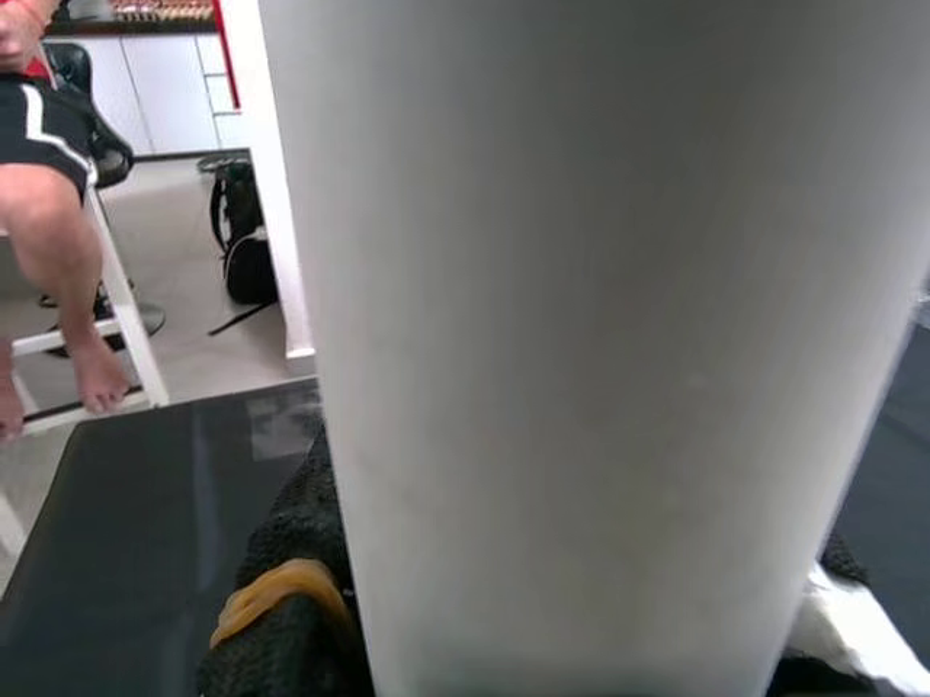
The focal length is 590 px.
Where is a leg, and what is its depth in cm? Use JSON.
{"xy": [55, 247], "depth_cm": 89.2}
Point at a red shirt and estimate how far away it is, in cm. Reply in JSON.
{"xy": [39, 73], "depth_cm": 96.9}
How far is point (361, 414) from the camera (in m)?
0.06
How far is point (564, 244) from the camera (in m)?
0.05
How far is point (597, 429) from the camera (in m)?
0.05
